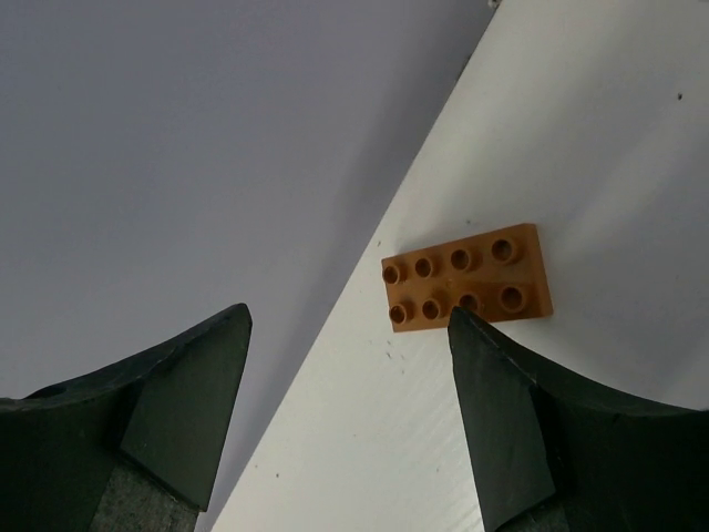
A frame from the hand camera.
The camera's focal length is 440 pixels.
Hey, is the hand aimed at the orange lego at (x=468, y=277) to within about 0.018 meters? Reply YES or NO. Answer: NO
